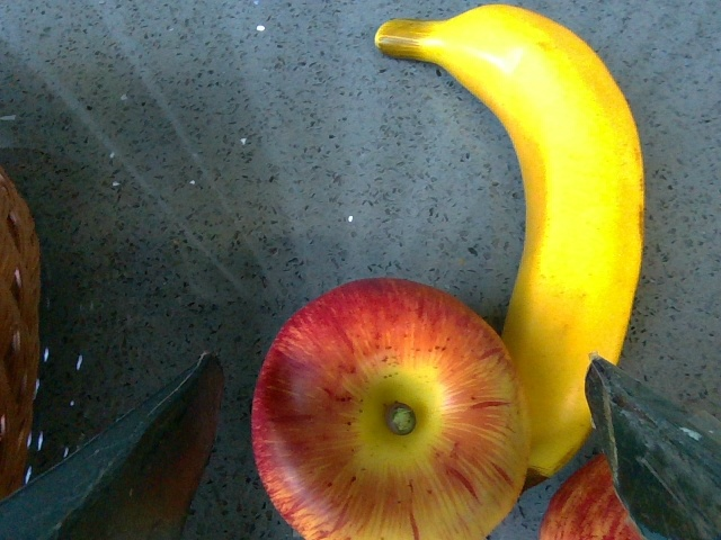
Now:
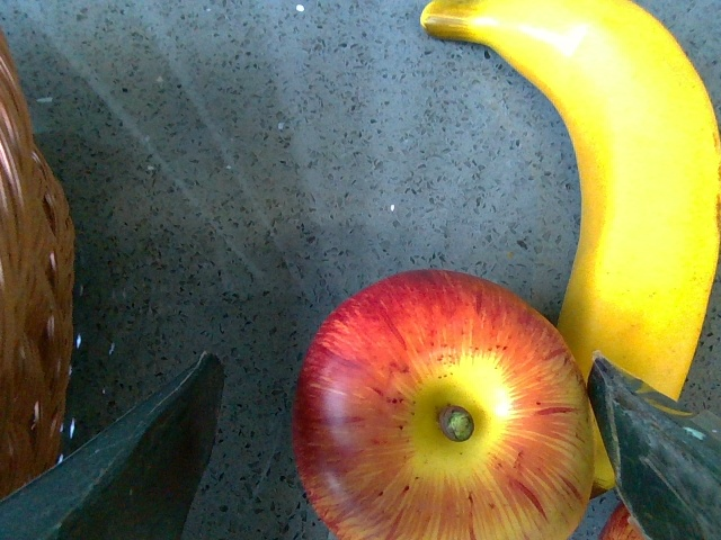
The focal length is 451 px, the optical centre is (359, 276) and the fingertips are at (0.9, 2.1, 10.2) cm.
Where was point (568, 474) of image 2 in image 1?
[499, 461]
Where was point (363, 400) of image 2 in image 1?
[314, 399]
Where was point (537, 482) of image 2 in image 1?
[471, 469]
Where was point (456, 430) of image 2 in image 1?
[399, 424]
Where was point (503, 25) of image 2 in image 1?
[450, 46]
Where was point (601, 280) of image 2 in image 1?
[538, 284]
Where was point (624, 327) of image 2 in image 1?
[558, 327]
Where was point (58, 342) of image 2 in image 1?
[24, 356]
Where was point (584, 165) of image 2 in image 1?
[528, 176]
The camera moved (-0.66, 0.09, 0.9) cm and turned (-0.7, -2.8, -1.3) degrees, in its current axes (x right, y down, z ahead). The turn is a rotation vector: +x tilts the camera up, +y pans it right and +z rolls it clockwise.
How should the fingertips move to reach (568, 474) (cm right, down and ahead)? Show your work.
Same point in image 1: (499, 461)
Lens distortion: small
Corrected for the turn = (499, 461) rotated by (0.7, 2.8, 1.3) degrees = (519, 461)
Disparity in x = 519 - 568 = -49 px
Pixels from centre = 519 - 359 = 160 px
Depth = (focal length × move right - pixels from centre × move ahead) / disparity = (451 × (-0.66) - 160 × 0.9) / (-49) = (-297.66 - 144) / (-49) = -441.66 / (-49) = 9.0 cm
Right of the camera = (x - centre x) × depth / focal length = (568 - 359) × 9.0 / 451 = 4.2 cm
Down from the camera = (y - centre y) × depth / focal length = (474 - 276) × 9.0 / 451 = 4.0 cm
Offset = (right, down, depth) - fingertips = (4.2, 4.0, 9.0) - (0.9, 2.1, 10.2) = (3.3, 1.9, -1.2) cm
Would closing now pinch that exact spot? maybe
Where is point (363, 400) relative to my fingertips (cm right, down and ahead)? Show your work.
Same point in image 1: (314, 399)
Lens distortion: small
Corrected for the turn = (314, 399) rotated by (0.7, 2.8, 1.3) degrees = (334, 392)
Disparity in x = 334 - 363 = -29 px
Pixels from centre = 334 - 359 = -25 px
Depth = (focal length × move right - pixels from centre × move ahead) / disparity = (451 × (-0.66) - (-25) × 0.9) / (-29) = (-297.66 - (-22.5)) / (-29) = -275.16 / (-29) = 9.5 cm
Right of the camera = (x - centre x) × depth / focal length = (363 - 359) × 9.5 / 451 = 0.1 cm
Down from the camera = (y - centre y) × depth / focal length = (400 - 276) × 9.5 / 451 = 2.6 cm
Offset = (right, down, depth) - fingertips = (0.1, 2.6, 9.5) - (0.9, 2.1, 10.2) = (-0.8, 0.5, -0.7) cm
Would closing now pinch that exact spot? yes
